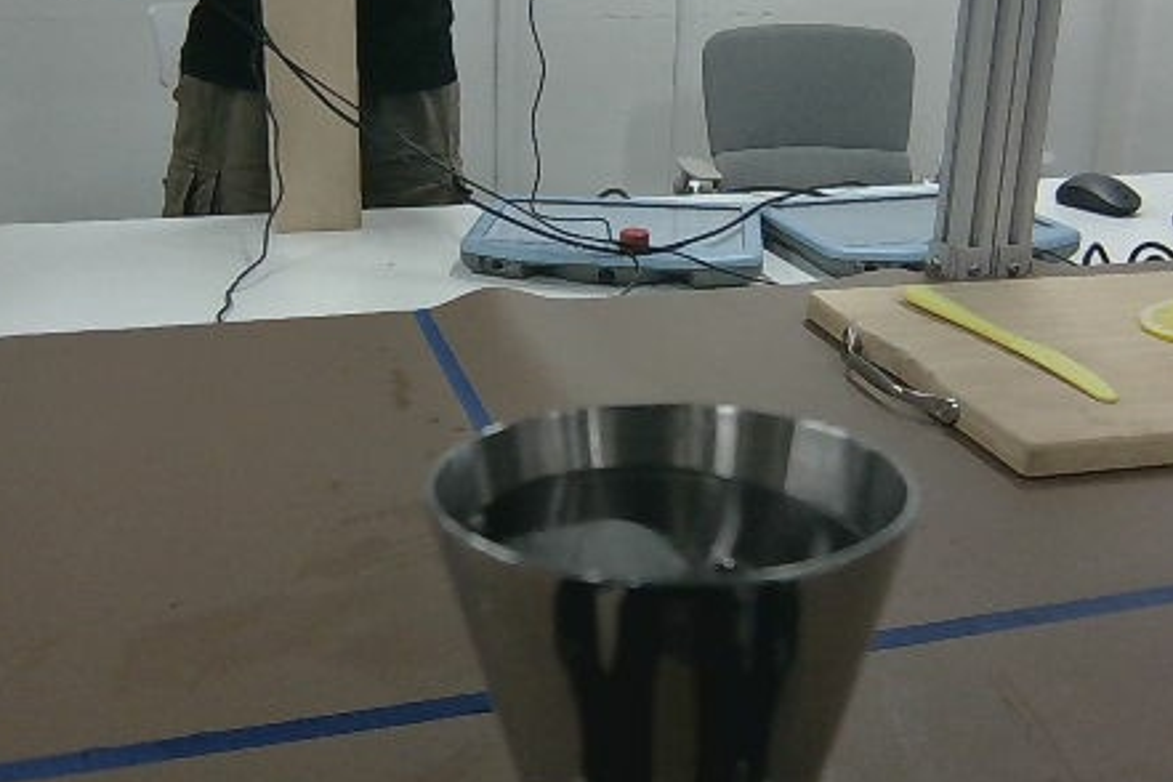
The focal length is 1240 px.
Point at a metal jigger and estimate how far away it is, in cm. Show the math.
Pixel: (722, 647)
Edges: (477, 649), (863, 649)
Span in pixels = 863 − 477 = 386 px
Physical span ≈ 6.3 cm
Depth = focal length × physical span ÷ span in pixels = 1240 × 6.3 ÷ 386 = 20.2 cm
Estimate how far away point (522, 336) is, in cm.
73.3
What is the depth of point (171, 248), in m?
1.285
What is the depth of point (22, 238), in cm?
131.8
